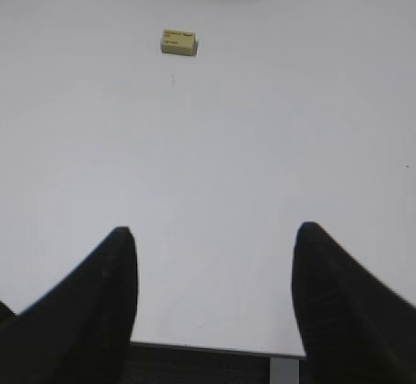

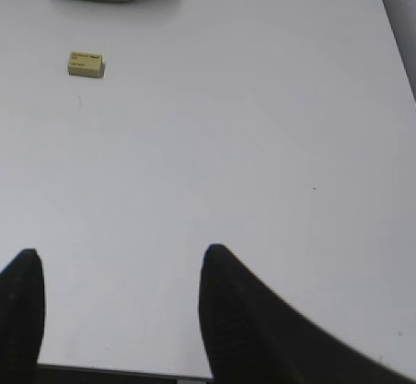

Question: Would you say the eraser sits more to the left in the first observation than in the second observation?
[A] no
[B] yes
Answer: A

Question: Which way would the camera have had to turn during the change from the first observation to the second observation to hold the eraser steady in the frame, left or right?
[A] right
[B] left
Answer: B

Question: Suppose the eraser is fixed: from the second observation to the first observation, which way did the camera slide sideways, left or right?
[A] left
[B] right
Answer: A

